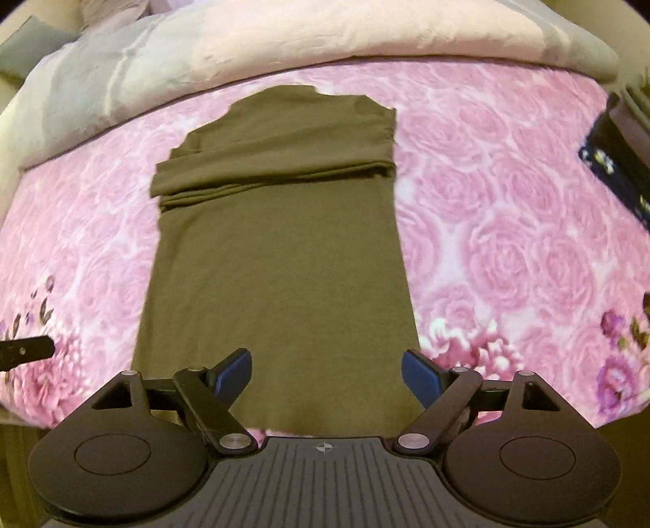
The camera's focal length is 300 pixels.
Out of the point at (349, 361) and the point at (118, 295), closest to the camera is the point at (349, 361).
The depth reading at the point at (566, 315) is 29.7 centimeters.
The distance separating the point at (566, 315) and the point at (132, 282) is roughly 61.9 centimeters.
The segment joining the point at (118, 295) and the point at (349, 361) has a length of 36.8 centimeters.
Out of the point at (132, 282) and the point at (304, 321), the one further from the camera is the point at (132, 282).
